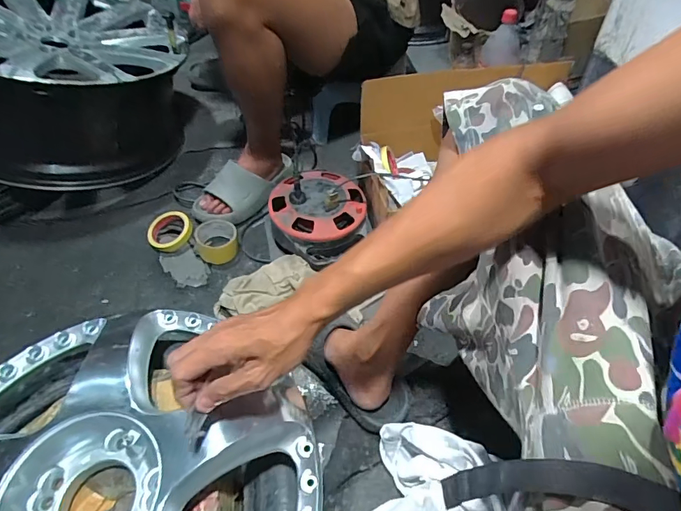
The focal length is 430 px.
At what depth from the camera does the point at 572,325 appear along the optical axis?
339 mm

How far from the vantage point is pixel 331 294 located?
1.248 ft

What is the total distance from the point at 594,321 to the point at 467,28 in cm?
111.8

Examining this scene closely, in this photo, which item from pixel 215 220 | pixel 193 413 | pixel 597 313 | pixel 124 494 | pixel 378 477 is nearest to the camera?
pixel 597 313

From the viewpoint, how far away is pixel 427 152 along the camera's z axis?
1024 mm

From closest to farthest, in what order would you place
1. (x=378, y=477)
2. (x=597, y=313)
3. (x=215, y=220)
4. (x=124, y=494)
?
(x=597, y=313), (x=124, y=494), (x=378, y=477), (x=215, y=220)

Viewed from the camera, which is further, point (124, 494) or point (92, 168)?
point (92, 168)

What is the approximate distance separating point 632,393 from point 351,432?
0.463 meters

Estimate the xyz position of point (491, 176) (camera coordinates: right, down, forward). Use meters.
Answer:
(0.120, -0.063, 0.338)

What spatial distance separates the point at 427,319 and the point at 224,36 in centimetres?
50.2

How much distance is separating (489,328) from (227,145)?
944 millimetres

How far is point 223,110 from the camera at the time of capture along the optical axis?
1.336m

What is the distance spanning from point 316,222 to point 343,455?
1.413ft

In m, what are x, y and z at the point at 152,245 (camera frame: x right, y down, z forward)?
(-0.414, -0.022, 0.940)

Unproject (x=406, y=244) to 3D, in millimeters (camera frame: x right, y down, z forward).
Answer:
(57, -10, 369)

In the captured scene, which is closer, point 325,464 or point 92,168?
point 325,464

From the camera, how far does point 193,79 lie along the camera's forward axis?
1362mm

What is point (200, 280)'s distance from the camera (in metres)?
0.879

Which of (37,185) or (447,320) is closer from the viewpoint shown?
(447,320)

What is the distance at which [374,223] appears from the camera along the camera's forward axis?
0.971m

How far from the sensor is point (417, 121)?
952 millimetres

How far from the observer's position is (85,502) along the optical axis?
1.471 ft

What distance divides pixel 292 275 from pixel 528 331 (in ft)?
1.686
